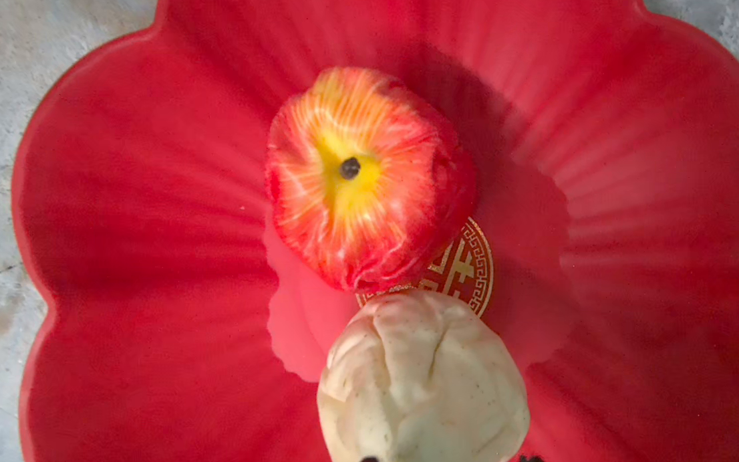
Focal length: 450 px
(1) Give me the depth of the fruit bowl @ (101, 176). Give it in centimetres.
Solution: 16.9 cm
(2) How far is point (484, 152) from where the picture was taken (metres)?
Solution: 0.190 m
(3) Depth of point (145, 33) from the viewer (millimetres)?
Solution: 155 mm
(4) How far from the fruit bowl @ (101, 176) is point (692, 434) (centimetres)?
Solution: 22.1 cm
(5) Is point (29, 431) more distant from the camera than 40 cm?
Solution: no
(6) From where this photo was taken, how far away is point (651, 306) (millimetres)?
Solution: 162 mm
